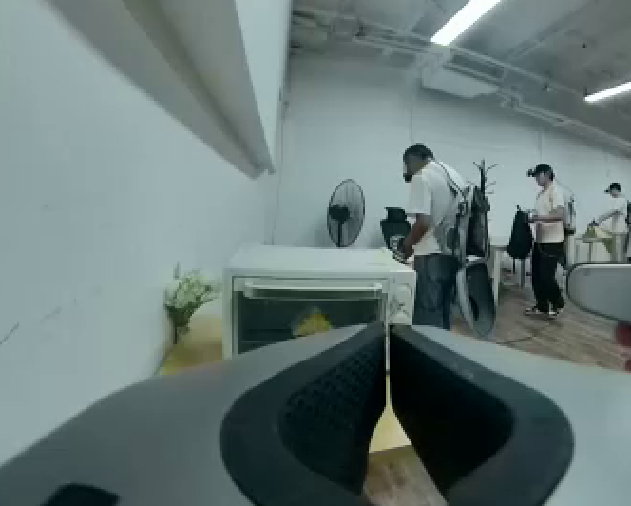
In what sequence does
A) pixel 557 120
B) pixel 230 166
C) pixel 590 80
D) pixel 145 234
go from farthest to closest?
pixel 557 120 → pixel 590 80 → pixel 230 166 → pixel 145 234

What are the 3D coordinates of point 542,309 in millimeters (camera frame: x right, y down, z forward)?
(2653, 814, 2827)

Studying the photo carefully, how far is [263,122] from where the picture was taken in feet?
4.102

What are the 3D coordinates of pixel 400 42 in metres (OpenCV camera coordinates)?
(0.898, -2.410, 2.627)

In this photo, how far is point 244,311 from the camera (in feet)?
2.236

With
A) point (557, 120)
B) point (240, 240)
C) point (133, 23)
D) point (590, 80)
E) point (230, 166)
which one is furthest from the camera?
point (557, 120)

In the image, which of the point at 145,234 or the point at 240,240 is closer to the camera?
the point at 145,234

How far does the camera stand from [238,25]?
446 millimetres

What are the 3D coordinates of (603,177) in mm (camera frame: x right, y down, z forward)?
(5272, -1138, 3531)

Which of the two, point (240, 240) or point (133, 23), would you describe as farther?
point (240, 240)

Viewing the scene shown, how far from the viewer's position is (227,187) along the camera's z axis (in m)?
1.462

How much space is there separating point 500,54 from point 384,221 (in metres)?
2.698

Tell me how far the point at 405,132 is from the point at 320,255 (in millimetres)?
3252

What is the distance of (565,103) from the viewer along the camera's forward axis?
301.0cm

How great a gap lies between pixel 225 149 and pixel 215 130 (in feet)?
0.796

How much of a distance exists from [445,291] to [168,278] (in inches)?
57.99

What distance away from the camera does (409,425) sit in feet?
0.334

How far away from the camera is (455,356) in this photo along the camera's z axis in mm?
80

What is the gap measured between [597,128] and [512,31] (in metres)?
2.863

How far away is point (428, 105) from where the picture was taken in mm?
3331

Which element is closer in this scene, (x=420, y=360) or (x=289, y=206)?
(x=420, y=360)

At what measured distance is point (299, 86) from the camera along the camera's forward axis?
10.742 feet

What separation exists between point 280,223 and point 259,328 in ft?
9.392
